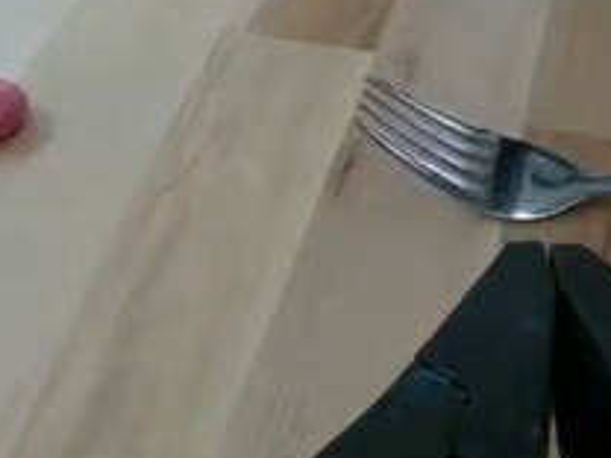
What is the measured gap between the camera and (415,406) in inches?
2.67

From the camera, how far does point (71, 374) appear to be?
20.8cm

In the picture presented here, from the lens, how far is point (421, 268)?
21.5 centimetres

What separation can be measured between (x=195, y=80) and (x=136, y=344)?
81 mm

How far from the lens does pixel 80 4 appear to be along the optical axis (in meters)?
0.29

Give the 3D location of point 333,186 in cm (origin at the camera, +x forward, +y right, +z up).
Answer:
(23.3, 0.7, 1.0)

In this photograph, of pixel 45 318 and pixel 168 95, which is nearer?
pixel 45 318

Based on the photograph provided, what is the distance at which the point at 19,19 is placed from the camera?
284mm

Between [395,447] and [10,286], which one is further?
[10,286]

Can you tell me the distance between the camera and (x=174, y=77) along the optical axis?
0.26 m

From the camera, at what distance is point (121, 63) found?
26.8 centimetres

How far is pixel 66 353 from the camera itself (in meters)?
0.21

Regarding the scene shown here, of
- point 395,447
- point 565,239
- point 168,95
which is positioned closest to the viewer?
point 395,447

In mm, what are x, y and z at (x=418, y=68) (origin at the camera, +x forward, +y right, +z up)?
(256, 31, 43)

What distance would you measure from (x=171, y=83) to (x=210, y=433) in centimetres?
10.3

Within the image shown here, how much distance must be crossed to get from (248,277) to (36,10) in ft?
0.39

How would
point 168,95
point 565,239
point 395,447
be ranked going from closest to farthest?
point 395,447 < point 565,239 < point 168,95

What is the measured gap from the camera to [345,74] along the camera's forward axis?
0.26 meters

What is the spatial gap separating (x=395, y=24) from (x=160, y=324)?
11.0 centimetres

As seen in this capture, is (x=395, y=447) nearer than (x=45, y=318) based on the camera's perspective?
Yes

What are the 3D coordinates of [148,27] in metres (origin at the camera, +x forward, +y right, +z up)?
(0.276, -0.044, 0.057)

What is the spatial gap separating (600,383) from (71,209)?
17.8 centimetres

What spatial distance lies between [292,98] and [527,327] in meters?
0.18
